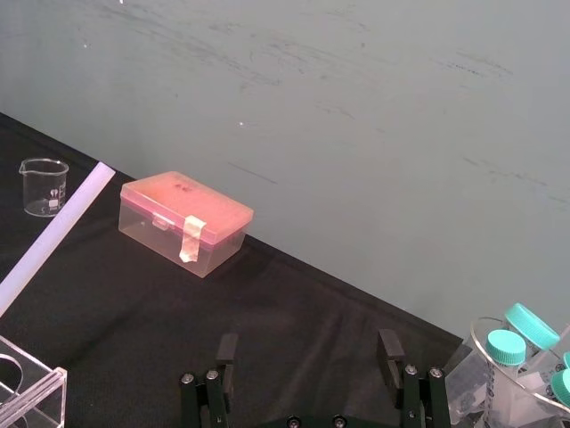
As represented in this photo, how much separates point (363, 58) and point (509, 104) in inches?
9.53

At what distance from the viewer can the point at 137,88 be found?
0.751 meters

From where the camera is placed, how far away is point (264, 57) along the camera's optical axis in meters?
0.640

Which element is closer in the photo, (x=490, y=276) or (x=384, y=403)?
(x=384, y=403)

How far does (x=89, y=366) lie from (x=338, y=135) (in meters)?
0.533

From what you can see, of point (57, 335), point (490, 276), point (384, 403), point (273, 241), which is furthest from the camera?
point (273, 241)

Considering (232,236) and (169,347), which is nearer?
(169,347)

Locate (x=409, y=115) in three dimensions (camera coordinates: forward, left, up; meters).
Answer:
(0.595, -0.205, 0.177)

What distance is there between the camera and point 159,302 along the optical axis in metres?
0.303

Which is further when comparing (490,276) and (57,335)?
(490,276)

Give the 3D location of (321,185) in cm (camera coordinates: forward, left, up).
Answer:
(68.7, -6.4, 6.6)

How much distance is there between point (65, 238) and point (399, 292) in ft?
1.932

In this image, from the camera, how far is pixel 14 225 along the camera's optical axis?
328 millimetres

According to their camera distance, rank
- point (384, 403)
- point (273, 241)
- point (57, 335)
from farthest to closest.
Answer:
point (273, 241) → point (384, 403) → point (57, 335)

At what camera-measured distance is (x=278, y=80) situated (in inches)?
25.43

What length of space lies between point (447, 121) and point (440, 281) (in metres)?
0.298

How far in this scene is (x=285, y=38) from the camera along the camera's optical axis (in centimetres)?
61.7

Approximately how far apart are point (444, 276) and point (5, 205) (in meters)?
0.674

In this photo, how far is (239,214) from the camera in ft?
1.247

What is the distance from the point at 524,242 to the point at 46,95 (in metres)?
1.077

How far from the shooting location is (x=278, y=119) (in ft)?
2.201

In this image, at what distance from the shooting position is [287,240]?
754 millimetres

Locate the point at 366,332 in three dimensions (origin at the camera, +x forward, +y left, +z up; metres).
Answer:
(0.361, -0.081, -0.116)
